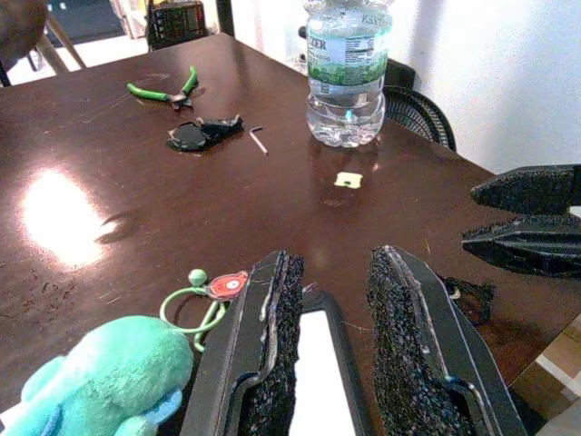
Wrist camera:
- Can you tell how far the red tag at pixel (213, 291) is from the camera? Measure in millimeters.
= 251
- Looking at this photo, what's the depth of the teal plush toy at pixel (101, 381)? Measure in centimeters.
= 16.5
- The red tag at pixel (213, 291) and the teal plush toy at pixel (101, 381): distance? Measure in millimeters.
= 94
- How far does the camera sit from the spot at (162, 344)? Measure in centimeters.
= 18.7
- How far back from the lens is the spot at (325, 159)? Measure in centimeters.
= 37.1
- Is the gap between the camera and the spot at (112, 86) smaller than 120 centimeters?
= yes
